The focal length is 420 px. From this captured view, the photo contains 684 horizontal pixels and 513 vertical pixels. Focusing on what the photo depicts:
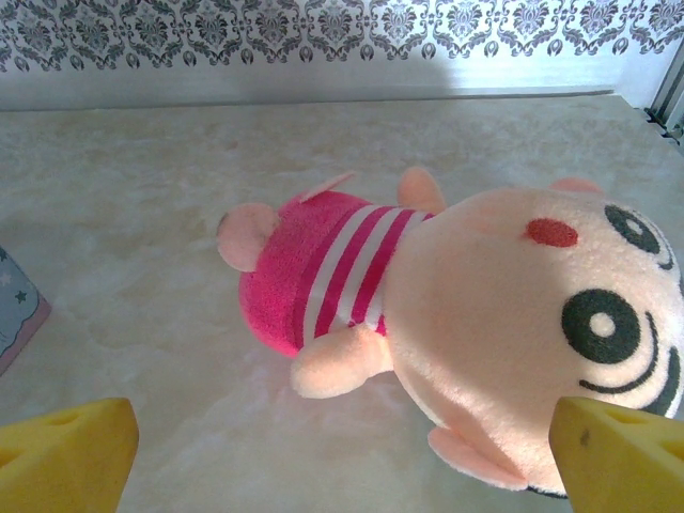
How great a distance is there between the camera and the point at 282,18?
1.292 ft

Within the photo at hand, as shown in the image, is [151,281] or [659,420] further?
[151,281]

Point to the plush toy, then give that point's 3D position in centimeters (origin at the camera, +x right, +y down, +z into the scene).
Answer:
[460, 321], at (3.7, 1.9, 13.2)

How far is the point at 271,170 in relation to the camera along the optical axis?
341 millimetres

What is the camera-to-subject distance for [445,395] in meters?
0.134

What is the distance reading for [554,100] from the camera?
0.407 metres

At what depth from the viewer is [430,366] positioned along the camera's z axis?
137 mm

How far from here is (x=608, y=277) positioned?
4.89 inches

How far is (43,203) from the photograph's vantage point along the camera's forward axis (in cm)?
32.3

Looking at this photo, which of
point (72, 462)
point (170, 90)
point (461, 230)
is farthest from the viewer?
point (170, 90)

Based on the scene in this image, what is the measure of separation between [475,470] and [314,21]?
0.402m

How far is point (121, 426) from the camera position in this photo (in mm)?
88

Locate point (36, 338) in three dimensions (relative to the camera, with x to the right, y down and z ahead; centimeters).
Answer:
(-16.8, 4.3, 22.9)

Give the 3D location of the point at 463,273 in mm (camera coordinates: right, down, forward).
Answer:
(40, 4, 137)

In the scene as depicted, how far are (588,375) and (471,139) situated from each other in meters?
0.286

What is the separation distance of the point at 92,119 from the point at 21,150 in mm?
72

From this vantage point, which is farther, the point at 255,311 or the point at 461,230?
the point at 255,311

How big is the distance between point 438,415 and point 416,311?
35 millimetres
